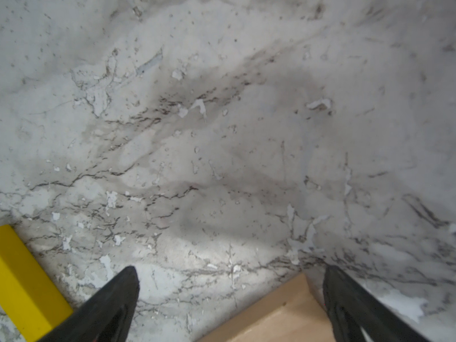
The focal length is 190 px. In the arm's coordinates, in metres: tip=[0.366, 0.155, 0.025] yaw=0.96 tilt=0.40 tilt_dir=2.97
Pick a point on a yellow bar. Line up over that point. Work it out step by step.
Yellow bar: at (22, 287)
Going straight down, the gripper lands at: (232, 258)
Error right in the image: about -0.143 m
Error up in the image: about -0.029 m
Image right, in the arm's axes = (cos(yaw), sin(yaw)) = (cos(0.96), sin(0.96)) = (0.574, 0.819)
Image up, in the arm's axes = (-sin(yaw), cos(yaw)) = (-0.819, 0.574)
Move = error right * image right + error up * image up = -0.143 * (0.574, 0.819) + (-0.029) * (-0.819, 0.574) = (-0.058, -0.134) m
Goal = tip + move = (0.366, 0.155) + (-0.058, -0.134) = (0.308, 0.021) m
Length of the move = sqrt((-0.058)^2 + (-0.134)^2) = 0.146 m
Lined up before moving (within 0.02 m)? 0.146 >= 0.02, so no
